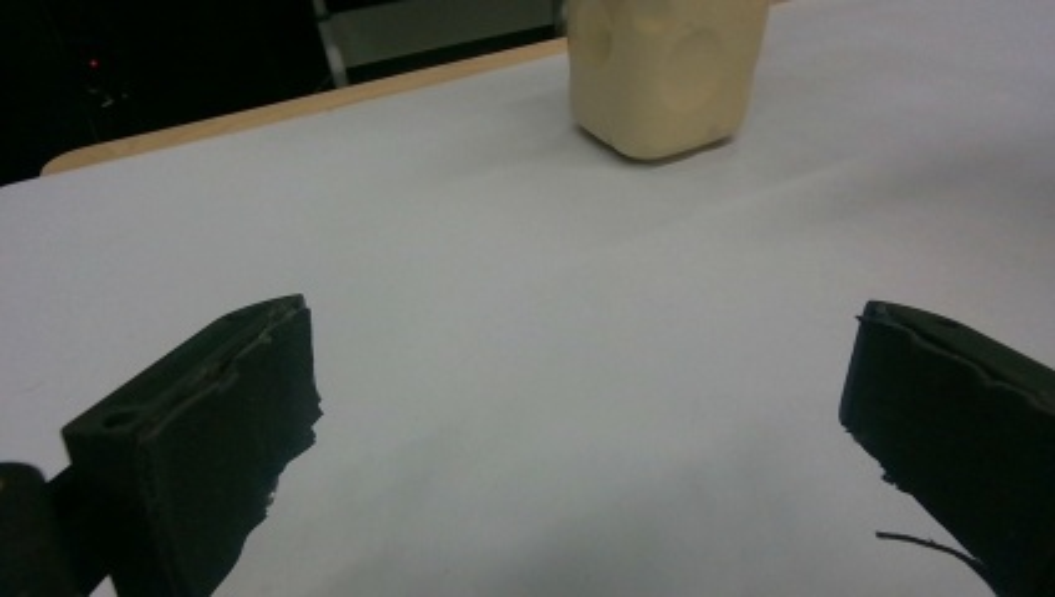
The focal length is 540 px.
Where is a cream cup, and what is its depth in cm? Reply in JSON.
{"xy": [665, 68], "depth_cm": 25.6}
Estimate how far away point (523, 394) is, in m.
0.185
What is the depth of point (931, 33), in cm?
42.5
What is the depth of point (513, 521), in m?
0.152
